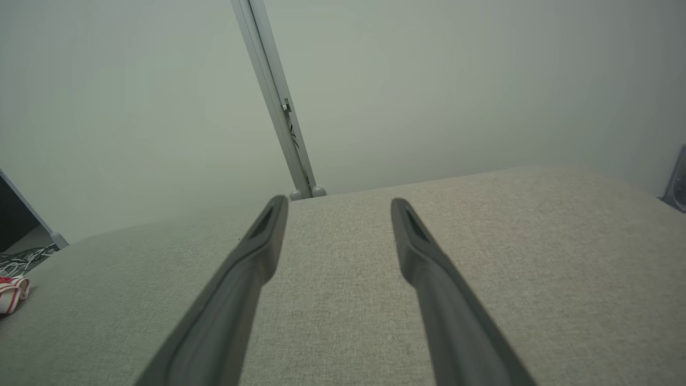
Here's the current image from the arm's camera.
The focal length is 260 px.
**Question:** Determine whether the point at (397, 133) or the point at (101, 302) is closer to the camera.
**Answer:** The point at (101, 302).

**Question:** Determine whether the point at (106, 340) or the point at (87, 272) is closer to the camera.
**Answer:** The point at (106, 340).

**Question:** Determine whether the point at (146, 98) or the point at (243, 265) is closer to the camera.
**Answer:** The point at (243, 265).

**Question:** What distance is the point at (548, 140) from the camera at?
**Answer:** 63.8 cm.

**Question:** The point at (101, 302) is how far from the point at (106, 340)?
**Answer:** 8.4 cm.

